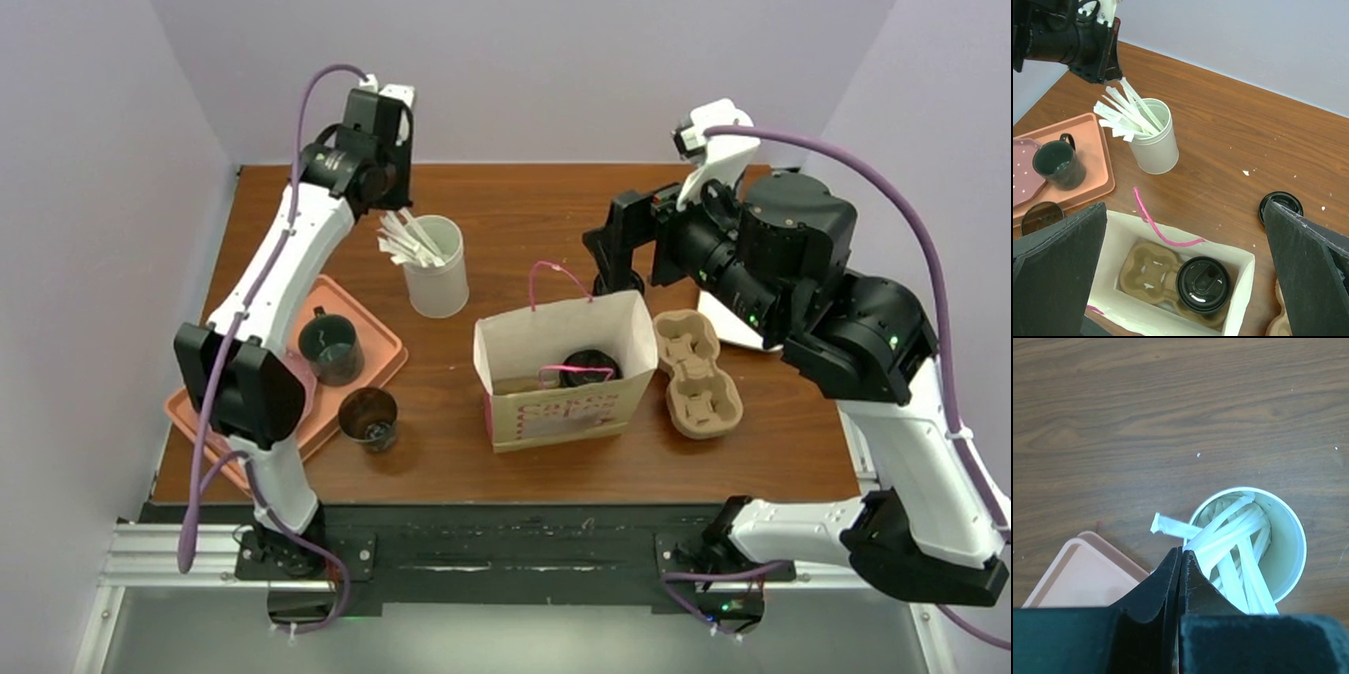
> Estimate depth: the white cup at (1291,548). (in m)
0.252
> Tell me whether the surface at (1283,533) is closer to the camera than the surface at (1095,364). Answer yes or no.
Yes
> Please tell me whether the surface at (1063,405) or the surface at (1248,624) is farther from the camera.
surface at (1063,405)
